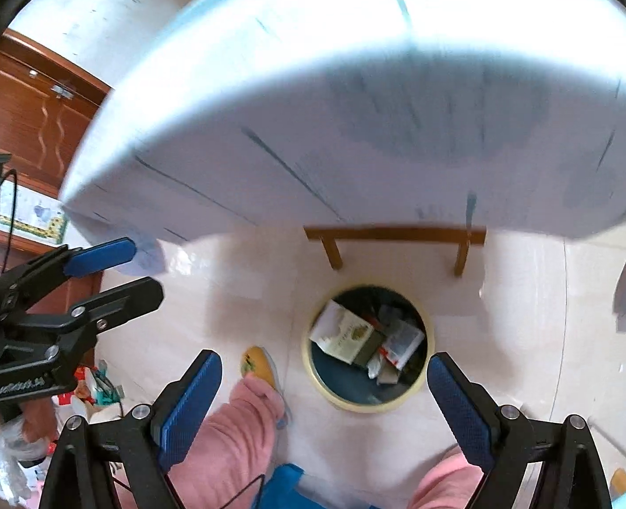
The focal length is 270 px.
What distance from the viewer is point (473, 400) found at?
0.066 meters

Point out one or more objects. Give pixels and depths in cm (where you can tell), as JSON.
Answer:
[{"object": "cream carton", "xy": [345, 333], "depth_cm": 51.6}, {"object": "white cloth", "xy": [356, 112]}, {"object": "wooden cabinet", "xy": [25, 112]}]

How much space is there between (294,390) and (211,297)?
45.3cm

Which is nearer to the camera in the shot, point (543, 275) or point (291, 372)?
point (543, 275)

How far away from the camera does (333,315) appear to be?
51.1 cm

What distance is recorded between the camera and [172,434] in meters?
0.061

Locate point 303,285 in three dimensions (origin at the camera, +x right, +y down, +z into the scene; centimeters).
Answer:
(-2.8, 9.2, 80.5)

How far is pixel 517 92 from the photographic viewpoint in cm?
6.5

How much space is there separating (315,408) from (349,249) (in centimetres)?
45.5

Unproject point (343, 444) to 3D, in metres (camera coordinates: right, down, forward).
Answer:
(0.080, 0.510, 0.600)

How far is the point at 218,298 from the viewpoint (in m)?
0.913

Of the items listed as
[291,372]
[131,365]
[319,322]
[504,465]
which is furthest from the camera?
[131,365]

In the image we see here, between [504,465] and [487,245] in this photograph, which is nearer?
[504,465]

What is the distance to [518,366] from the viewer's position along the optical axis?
482mm

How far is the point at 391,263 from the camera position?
27.40 inches

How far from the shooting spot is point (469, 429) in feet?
0.204

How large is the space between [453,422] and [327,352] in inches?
18.02

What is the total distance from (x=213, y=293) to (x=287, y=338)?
0.339 metres
